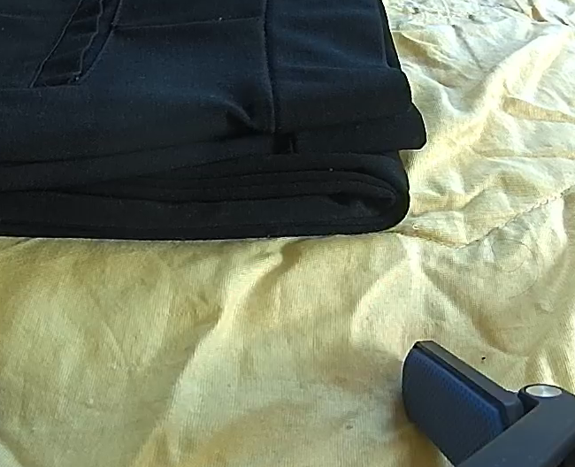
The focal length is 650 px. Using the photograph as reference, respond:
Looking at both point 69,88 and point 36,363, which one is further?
point 69,88

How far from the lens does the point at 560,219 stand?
19.4cm

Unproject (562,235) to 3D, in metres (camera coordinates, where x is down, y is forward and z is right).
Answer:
(0.001, 0.189, 0.084)

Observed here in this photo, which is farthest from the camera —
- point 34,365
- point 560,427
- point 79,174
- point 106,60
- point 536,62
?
point 536,62

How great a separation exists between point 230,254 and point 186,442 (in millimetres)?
57

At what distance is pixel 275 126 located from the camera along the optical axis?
183 mm

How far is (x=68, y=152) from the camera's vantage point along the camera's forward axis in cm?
16.8

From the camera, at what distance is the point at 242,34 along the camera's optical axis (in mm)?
213

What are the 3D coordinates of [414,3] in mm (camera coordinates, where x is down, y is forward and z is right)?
(-115, 317, 67)

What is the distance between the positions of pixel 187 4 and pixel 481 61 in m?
0.128

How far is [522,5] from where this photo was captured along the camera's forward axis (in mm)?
328

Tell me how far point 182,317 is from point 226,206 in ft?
0.123

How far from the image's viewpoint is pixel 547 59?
278 mm

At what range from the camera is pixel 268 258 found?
0.172 meters

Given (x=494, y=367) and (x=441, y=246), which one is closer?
(x=494, y=367)

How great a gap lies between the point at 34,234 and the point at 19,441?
66mm

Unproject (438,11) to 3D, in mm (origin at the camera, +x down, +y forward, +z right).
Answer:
(-109, 313, 78)

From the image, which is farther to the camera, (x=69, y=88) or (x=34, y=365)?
(x=69, y=88)

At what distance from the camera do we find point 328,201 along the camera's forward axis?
7.33 inches

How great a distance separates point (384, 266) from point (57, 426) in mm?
92

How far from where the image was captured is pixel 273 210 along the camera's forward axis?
0.181 meters

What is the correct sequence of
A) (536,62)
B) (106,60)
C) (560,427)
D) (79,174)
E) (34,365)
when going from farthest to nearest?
1. (536,62)
2. (106,60)
3. (79,174)
4. (34,365)
5. (560,427)

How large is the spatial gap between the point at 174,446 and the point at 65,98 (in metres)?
0.103
